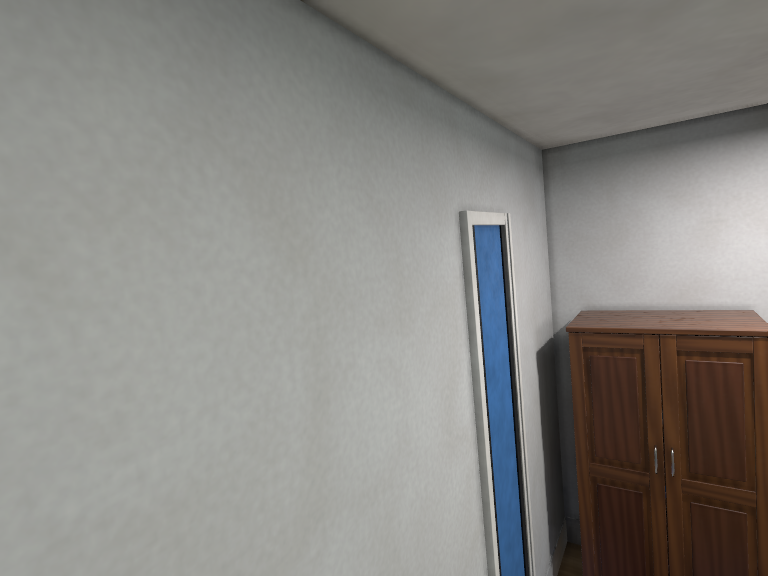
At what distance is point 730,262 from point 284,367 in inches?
93.16

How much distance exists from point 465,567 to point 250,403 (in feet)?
3.734

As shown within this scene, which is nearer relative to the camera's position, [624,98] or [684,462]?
[624,98]

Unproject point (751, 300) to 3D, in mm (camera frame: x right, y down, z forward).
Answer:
(1825, 62, 2097)

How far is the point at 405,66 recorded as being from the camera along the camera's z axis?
1186 mm

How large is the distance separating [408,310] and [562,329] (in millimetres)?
1789

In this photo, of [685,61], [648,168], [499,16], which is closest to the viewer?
[499,16]

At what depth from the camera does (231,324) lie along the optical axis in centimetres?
68.2

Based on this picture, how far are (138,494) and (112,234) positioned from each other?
1.118 ft

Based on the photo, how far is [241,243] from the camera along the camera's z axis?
2.308 ft

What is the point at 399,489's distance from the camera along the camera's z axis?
3.565ft

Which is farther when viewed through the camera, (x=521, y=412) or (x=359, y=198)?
(x=521, y=412)

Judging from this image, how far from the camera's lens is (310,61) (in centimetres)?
85.9

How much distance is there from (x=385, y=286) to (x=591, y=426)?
1628 millimetres

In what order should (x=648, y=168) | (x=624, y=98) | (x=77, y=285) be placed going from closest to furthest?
(x=77, y=285)
(x=624, y=98)
(x=648, y=168)

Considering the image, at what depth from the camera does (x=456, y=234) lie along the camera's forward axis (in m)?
1.442

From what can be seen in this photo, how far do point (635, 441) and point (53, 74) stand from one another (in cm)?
239.5

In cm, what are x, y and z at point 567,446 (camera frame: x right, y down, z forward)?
(116.3, 100.4, 267.5)

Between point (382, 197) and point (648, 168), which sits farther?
point (648, 168)

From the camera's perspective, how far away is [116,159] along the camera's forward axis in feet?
1.790

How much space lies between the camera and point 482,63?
4.011 feet

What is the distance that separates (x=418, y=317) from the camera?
1201 mm

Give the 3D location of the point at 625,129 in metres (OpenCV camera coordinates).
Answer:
(1.271, -0.834, 2.222)
